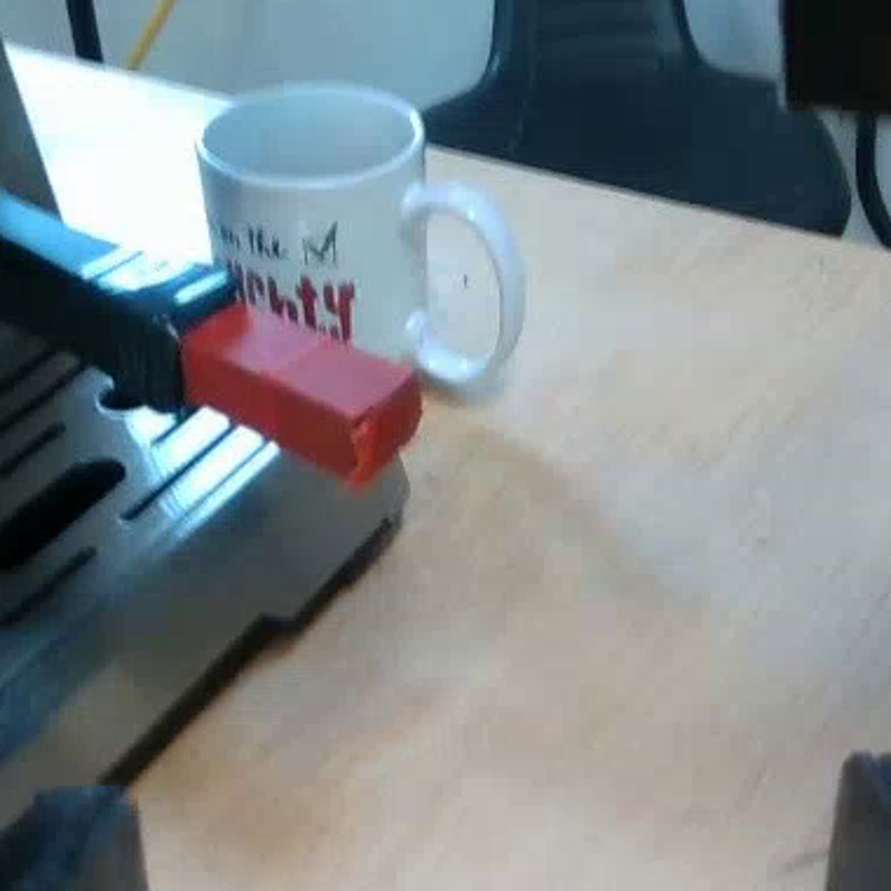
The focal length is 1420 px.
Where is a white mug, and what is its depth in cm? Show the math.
Position in the image: (322, 205)
Edges: (197, 147), (523, 285)
Apparent span = √((523 - 197)² + (285 - 147)²) = 354 px
Real span ≈ 12.3 cm
Distance = focal length · real span / apparent span = 1420 · 12.3 / 354 = 49.3 cm
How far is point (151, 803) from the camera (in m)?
0.397
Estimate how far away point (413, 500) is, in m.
0.499
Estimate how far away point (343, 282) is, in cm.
50.0
